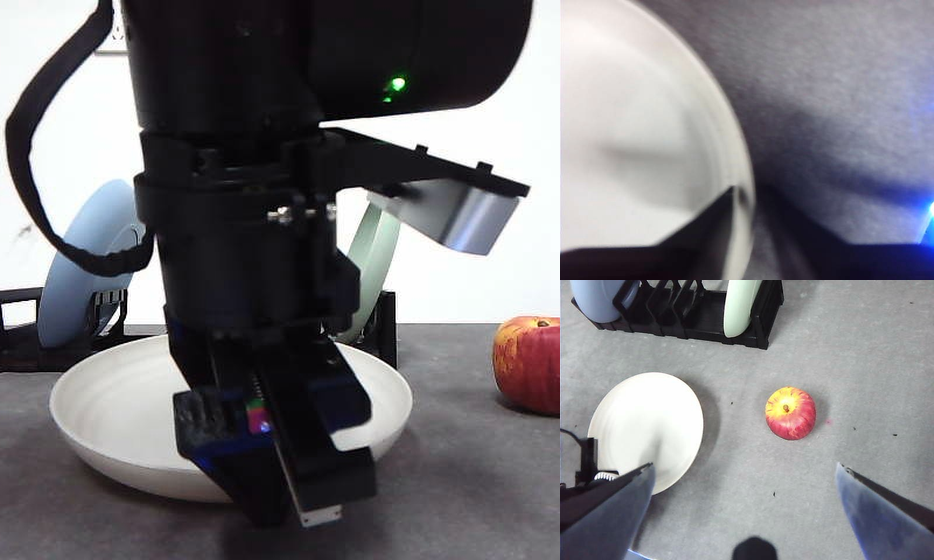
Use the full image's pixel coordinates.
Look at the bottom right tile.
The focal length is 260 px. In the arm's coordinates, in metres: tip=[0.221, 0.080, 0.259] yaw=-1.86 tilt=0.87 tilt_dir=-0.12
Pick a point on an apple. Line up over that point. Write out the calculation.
Apple: at (791, 413)
Spot straight below the gripper: (787, 524)
Error right in the image ≈ 0.018 m
Error up in the image ≈ 0.128 m
Image right, in the arm's axes = (cos(yaw), sin(yaw)) = (cos(-1.86), sin(-1.86)) = (-0.285, -0.958)
Image up, in the arm's axes = (-sin(yaw), cos(yaw)) = (0.958, -0.285)
Move = error right · image right + error up · image up = 0.018 · (-0.285, -0.958) + 0.128 · (0.958, -0.285) = (0.117, -0.054) m
Target = tip + move = (0.221, 0.080) + (0.117, -0.054) = (0.338, 0.026) m
Distance to move = √(0.117² + (-0.054)²) = 0.129 m
Lined up before the move (within 0.02 m)? 0.129 ≥ 0.02, so no
